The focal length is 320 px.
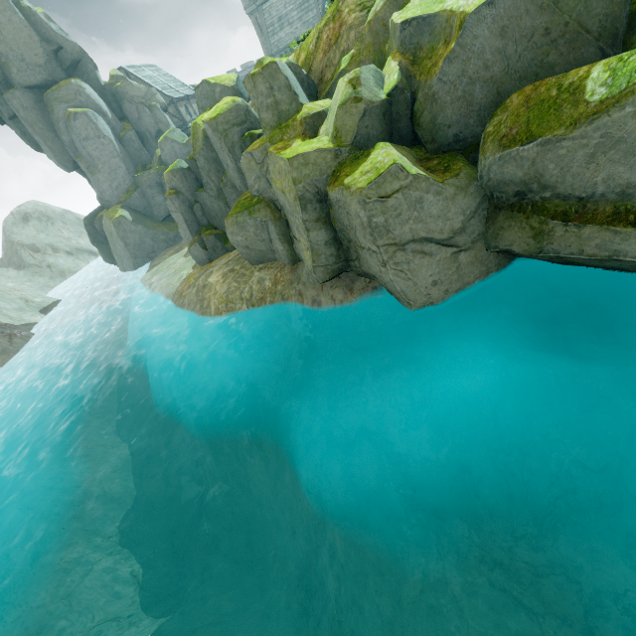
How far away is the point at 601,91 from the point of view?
592cm

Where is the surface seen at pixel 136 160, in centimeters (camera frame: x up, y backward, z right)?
(1732, -3497, -1994)

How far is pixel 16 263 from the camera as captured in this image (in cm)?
5350

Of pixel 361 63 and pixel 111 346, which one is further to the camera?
pixel 111 346

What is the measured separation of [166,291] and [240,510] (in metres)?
14.6

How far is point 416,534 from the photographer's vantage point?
862 cm

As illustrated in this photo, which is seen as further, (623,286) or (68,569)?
(68,569)

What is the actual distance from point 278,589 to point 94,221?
39011mm

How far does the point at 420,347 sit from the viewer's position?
976 cm

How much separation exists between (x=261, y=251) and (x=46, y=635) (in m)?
17.0

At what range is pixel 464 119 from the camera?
859 cm

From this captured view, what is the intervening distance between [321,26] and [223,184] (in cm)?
820

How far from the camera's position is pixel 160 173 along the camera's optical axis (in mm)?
32844

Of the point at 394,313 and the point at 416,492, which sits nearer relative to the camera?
the point at 416,492

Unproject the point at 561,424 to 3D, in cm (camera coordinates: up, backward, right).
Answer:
(-258, -769, 590)

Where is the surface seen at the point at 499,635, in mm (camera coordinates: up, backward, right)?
(-7391, -7402, 4222)

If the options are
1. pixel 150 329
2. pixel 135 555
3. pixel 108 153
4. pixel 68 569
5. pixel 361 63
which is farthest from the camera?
pixel 108 153

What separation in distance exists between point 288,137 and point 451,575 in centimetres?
1392

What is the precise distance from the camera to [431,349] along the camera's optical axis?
31.4ft

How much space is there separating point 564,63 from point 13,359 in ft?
126

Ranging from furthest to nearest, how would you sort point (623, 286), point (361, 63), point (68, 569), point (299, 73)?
point (68, 569), point (299, 73), point (361, 63), point (623, 286)

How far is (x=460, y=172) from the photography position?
820 centimetres

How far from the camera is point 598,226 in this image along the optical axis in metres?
6.68
